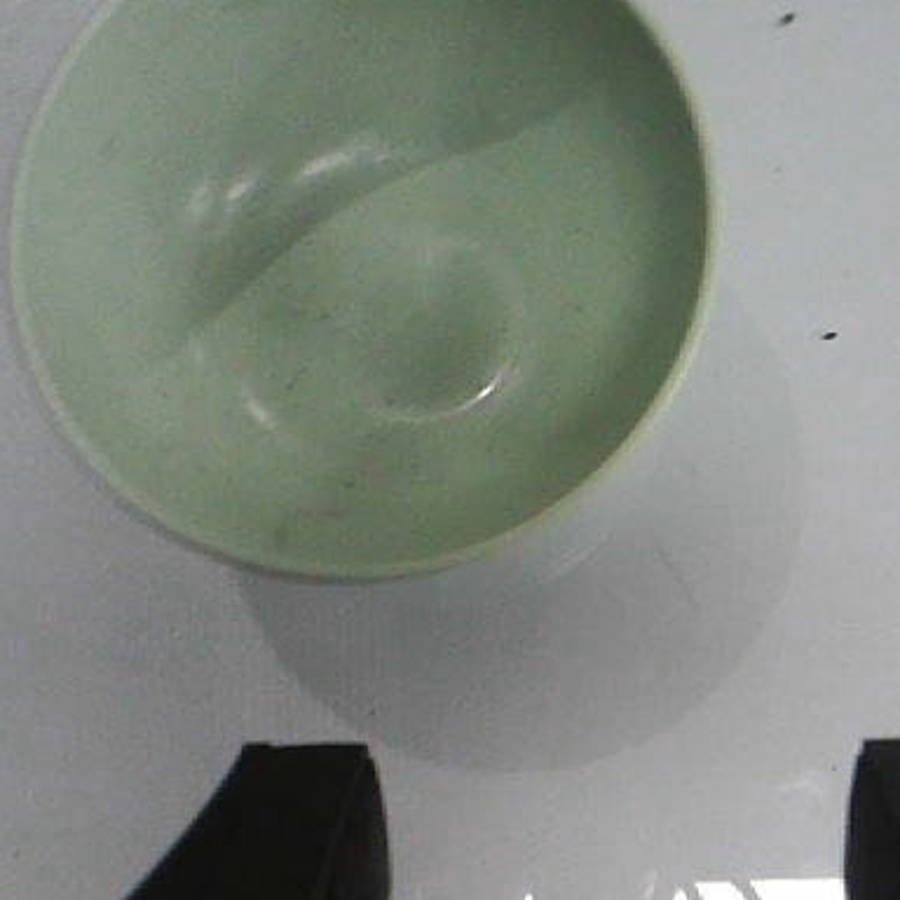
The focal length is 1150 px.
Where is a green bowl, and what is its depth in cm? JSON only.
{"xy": [359, 254], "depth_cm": 27.8}
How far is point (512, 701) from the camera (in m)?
0.271
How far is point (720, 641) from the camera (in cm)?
27.2
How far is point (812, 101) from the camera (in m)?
0.295
